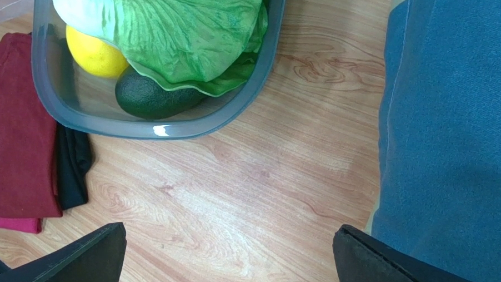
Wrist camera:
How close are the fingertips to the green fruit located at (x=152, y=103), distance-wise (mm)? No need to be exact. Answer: About 207 mm from the green fruit located at (x=152, y=103).
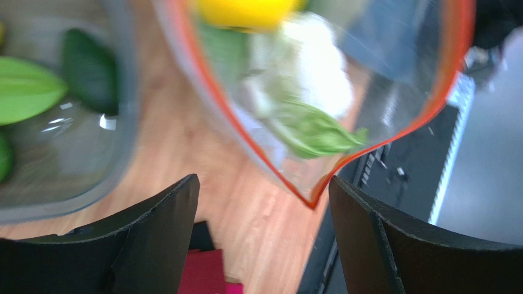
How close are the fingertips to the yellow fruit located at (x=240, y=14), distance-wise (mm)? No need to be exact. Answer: About 99 mm from the yellow fruit located at (x=240, y=14).
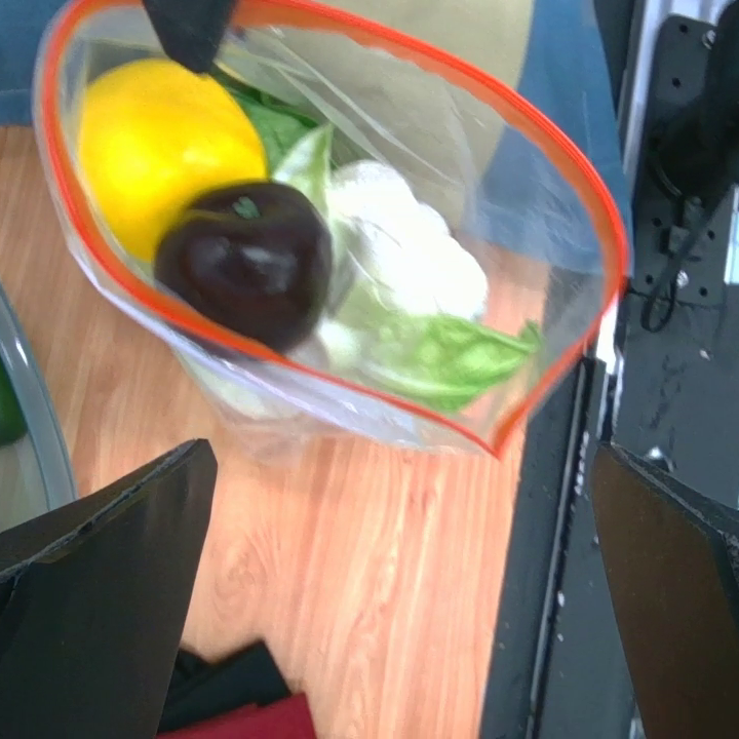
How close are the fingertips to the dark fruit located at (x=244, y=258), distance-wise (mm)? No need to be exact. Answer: About 106 mm from the dark fruit located at (x=244, y=258).
